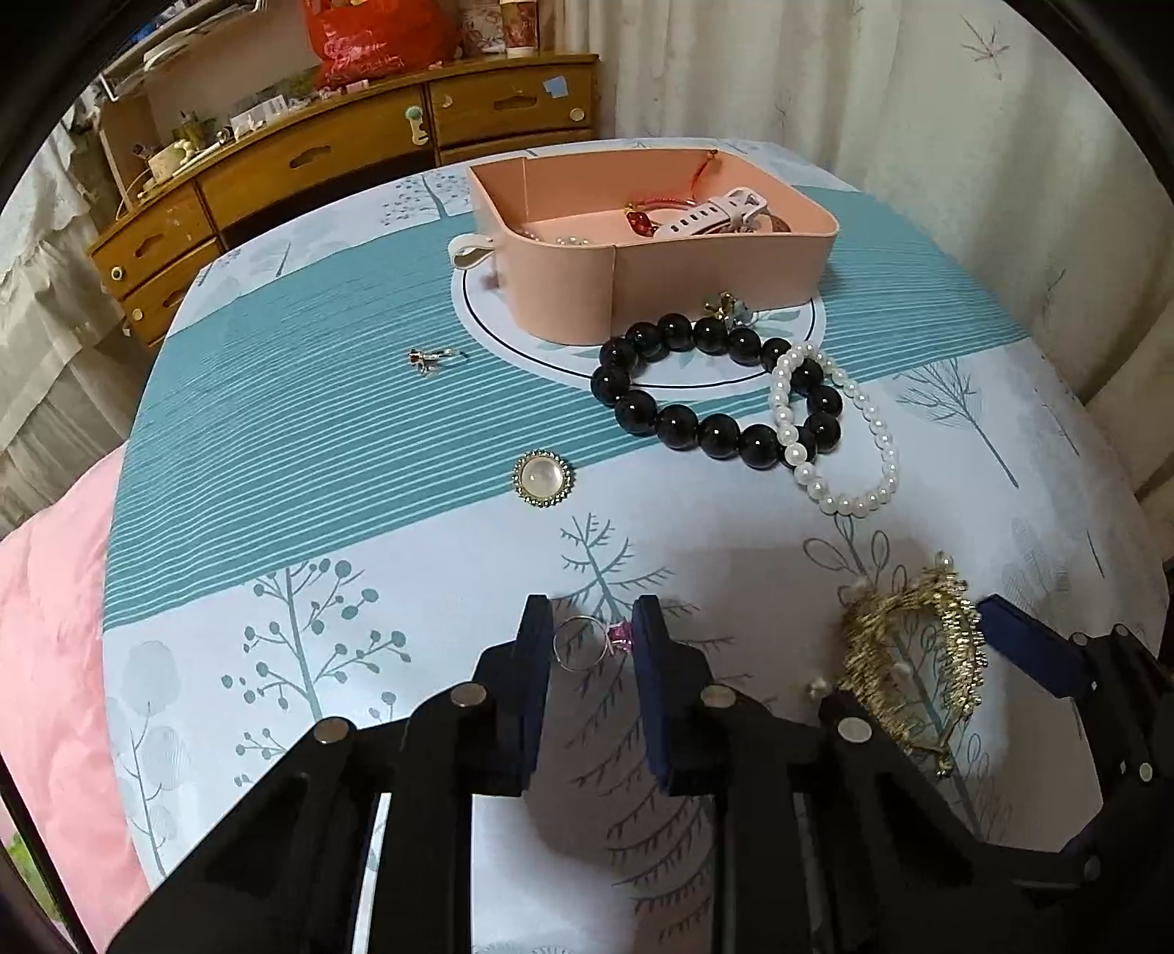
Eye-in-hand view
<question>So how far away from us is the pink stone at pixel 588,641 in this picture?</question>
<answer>Approx. 12.7 centimeters.</answer>
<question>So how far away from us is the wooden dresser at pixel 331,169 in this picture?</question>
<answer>Approx. 60.7 centimeters.</answer>
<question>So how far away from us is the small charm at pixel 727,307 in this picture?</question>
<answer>Approx. 18.4 centimeters.</answer>
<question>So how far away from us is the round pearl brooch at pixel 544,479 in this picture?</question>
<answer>Approx. 15.2 centimeters.</answer>
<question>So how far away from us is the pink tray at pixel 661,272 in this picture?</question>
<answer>Approx. 16.4 centimeters.</answer>
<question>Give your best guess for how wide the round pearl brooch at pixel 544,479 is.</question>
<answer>Approx. 2.1 centimeters.</answer>
